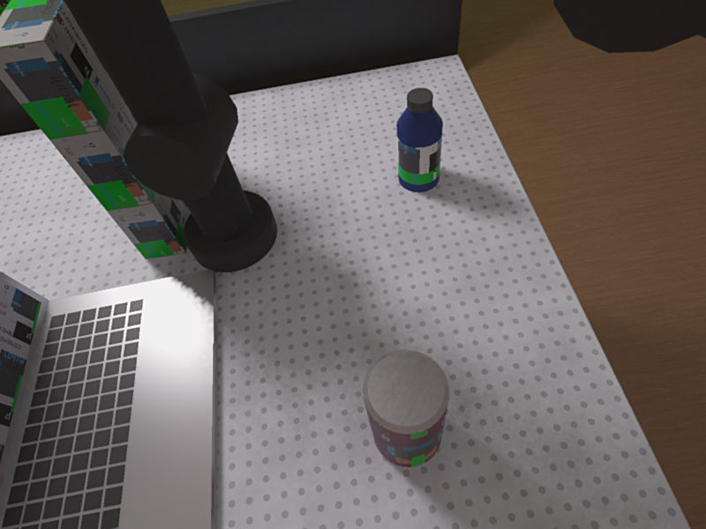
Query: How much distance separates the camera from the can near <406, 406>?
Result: 0.351 m.
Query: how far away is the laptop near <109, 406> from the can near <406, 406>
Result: 0.327 m.
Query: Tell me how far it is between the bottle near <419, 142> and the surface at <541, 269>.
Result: 0.206 m.
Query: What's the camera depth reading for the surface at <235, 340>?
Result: 0.535 m.
